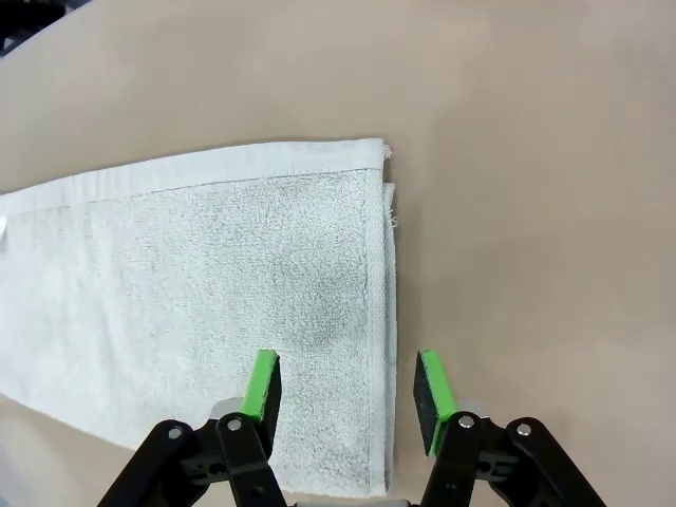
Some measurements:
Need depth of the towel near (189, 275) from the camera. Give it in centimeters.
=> About 18.6 cm from the camera.
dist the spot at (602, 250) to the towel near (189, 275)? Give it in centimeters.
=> Approximately 19.8 cm.
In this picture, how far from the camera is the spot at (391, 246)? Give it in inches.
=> The camera is 6.4 in from the spot at (391, 246).
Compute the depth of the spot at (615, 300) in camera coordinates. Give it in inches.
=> 5.6 in from the camera.
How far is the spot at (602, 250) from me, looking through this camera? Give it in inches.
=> 5.6 in from the camera.
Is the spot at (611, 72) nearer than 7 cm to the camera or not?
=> no
